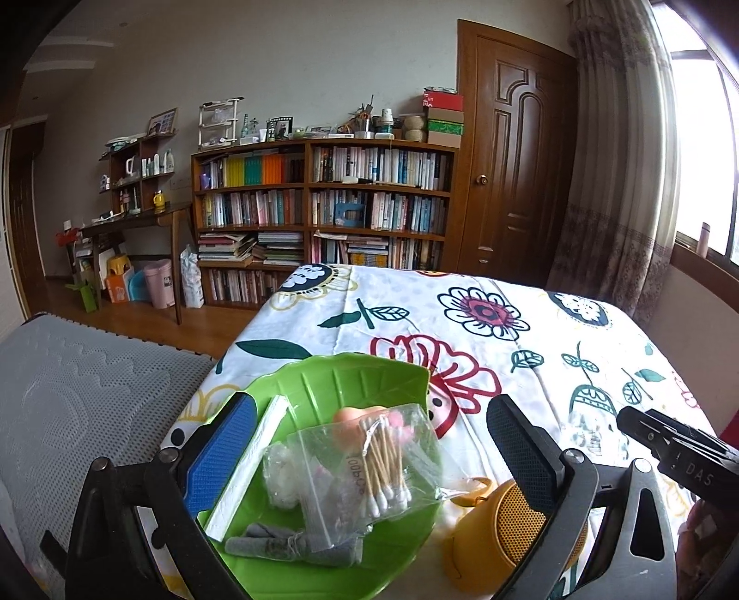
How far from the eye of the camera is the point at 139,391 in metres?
0.583

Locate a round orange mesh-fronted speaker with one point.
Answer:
[494, 531]

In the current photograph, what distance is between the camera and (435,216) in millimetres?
1517

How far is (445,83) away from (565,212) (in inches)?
43.13

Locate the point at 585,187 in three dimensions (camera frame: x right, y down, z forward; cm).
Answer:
(125.9, -73.6, 118.6)

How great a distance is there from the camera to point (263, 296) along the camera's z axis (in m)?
1.799

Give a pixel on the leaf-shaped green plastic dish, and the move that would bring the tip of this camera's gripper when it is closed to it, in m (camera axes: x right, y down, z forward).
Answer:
[324, 383], offset (-0.043, 0.032, 0.127)

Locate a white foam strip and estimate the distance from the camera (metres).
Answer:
(252, 466), 0.169 metres

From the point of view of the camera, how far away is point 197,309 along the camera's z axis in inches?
68.81

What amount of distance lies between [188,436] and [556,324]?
1.766 feet

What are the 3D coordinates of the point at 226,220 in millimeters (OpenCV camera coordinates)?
(-931, -596, 1603)

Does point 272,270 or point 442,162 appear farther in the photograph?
point 272,270

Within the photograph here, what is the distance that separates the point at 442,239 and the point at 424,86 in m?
0.962

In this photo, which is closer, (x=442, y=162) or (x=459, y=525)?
(x=459, y=525)

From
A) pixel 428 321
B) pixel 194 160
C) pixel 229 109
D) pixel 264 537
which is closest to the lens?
pixel 264 537

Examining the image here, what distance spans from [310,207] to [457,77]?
48.13 inches

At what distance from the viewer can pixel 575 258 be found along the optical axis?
4.444 ft

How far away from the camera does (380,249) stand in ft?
5.273

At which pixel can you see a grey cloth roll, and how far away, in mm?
[296, 547], 121 mm

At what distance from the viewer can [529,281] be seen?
177.8 centimetres

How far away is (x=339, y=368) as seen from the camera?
264mm
